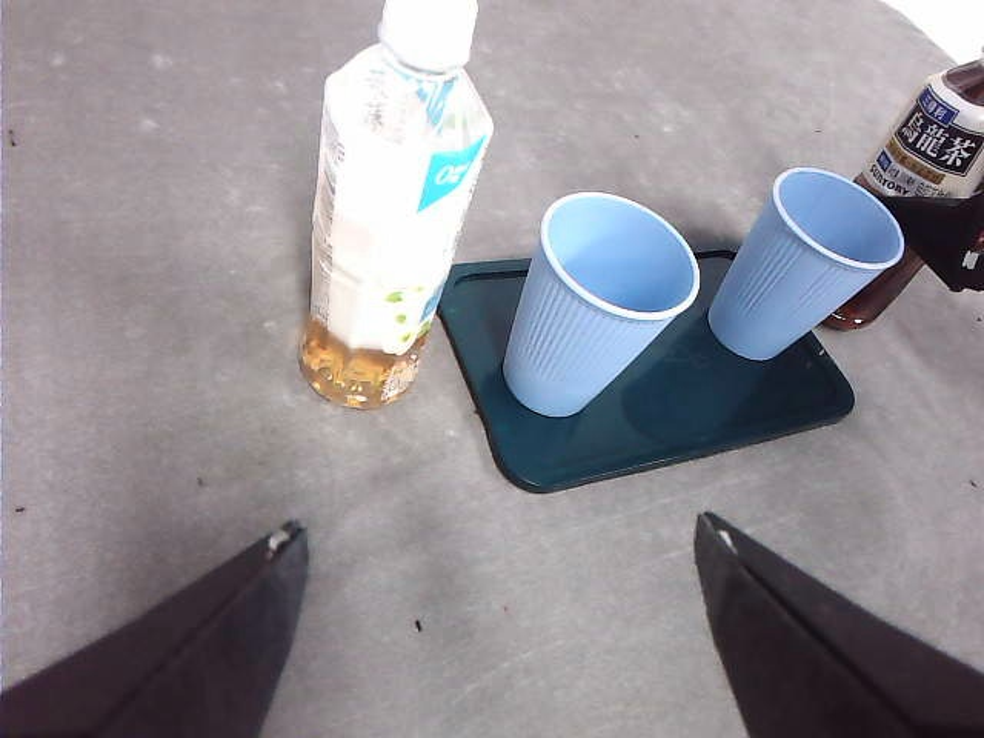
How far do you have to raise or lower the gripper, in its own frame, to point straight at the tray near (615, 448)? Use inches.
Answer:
down: 4.4 in
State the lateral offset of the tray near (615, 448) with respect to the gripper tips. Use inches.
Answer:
right: 2.5 in
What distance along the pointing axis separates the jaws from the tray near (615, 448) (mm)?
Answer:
roughly 255 mm
